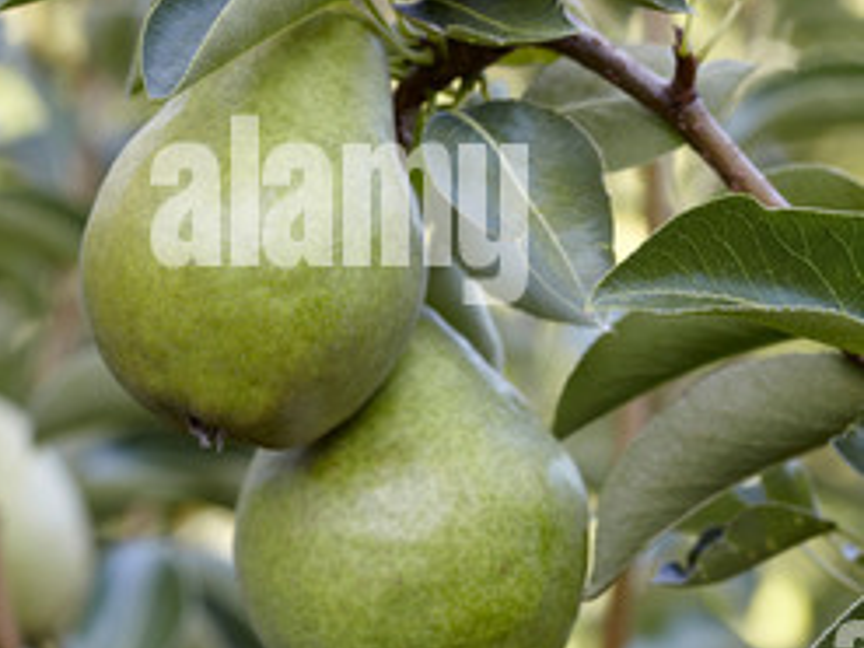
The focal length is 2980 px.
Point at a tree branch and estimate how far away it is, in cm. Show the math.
Location: (617, 75)
Opposite edges: (411, 71), (785, 201)
Apparent size = √((785 - 411)² + (201 - 71)²) = 396 px
True size ≈ 7.7 cm
Distance = focal length · true size / apparent size = 2980 · 7.7 / 396 = 57.9 cm
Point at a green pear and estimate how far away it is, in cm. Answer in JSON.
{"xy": [418, 558], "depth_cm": 58.2}
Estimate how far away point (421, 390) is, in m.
0.603
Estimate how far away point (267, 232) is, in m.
0.562
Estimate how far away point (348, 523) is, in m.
0.585
